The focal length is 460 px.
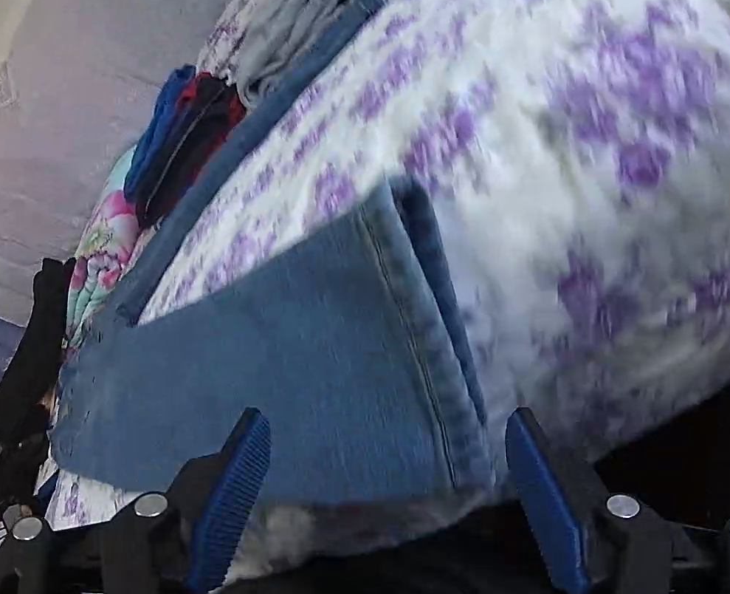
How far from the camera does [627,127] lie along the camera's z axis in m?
0.120

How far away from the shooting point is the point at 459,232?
151mm

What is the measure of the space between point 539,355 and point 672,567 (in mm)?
97

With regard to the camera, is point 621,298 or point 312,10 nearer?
point 621,298

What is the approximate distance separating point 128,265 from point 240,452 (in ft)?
2.701

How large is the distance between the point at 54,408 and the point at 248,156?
86.1 cm

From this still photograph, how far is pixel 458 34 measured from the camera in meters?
0.200

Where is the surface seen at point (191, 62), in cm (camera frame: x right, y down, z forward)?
(-40.8, -54.0, 90.0)

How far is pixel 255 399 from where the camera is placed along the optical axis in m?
0.190

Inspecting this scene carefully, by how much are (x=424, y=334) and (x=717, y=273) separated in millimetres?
106

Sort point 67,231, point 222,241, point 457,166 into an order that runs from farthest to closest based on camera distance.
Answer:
1. point 67,231
2. point 222,241
3. point 457,166

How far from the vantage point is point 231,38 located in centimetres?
81.4

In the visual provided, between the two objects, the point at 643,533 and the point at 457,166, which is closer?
the point at 643,533

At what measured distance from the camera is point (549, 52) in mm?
141

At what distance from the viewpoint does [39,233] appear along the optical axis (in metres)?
1.105

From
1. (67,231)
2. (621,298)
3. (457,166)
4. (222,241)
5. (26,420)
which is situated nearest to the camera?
(621,298)

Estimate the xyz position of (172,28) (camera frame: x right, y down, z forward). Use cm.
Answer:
(-44.4, -60.5, 83.4)

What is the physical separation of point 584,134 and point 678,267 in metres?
0.054

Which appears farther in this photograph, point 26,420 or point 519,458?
point 26,420

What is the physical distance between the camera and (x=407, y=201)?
0.134m

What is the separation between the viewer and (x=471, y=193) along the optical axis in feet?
0.494

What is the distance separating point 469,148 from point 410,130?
0.144 ft

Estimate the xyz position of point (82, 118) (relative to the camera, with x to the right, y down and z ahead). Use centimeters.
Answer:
(-73.0, -45.4, 93.8)
